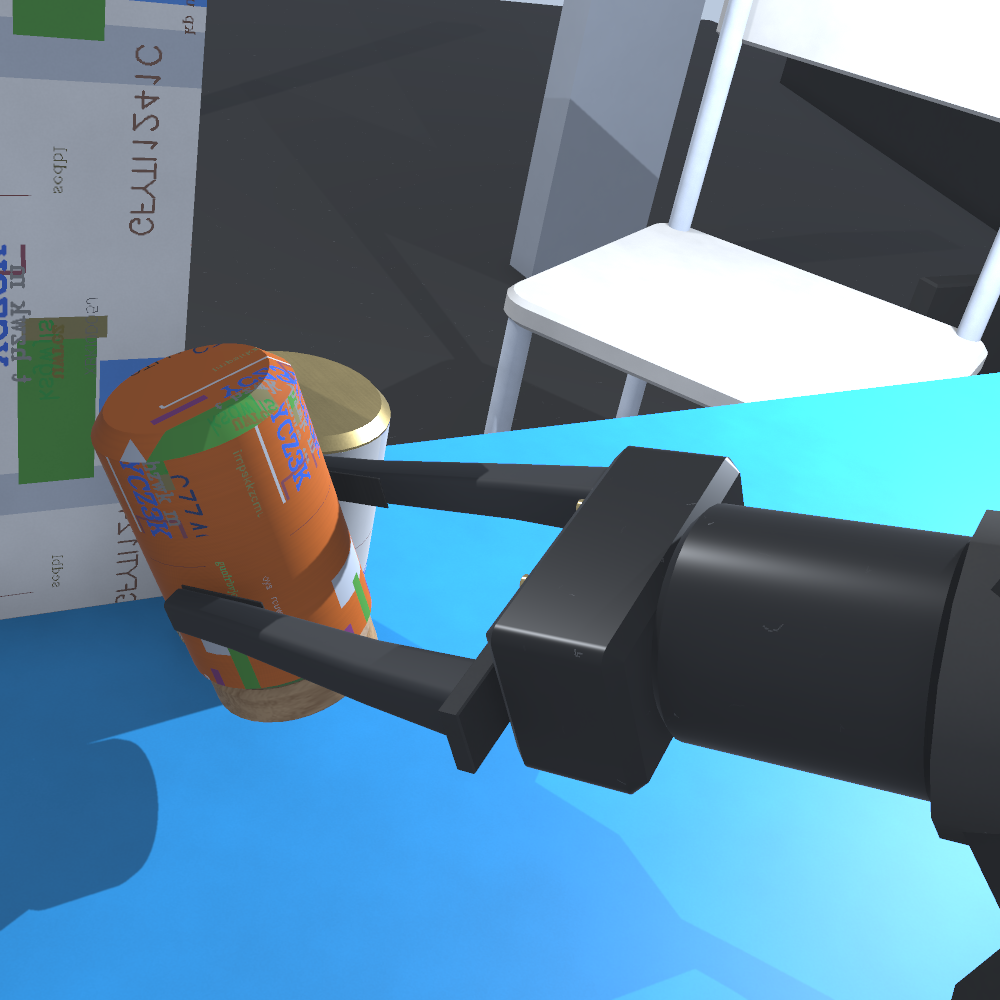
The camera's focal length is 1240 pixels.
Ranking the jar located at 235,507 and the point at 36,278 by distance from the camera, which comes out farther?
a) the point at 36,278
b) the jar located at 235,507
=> a
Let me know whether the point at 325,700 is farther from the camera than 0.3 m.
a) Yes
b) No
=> a
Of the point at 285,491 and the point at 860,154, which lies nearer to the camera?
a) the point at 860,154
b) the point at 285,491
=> b
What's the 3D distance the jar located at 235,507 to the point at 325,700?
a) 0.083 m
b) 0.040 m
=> a
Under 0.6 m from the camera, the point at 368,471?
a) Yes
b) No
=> a
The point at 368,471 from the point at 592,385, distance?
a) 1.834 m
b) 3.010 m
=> a
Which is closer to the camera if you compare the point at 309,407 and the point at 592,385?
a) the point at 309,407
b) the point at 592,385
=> a
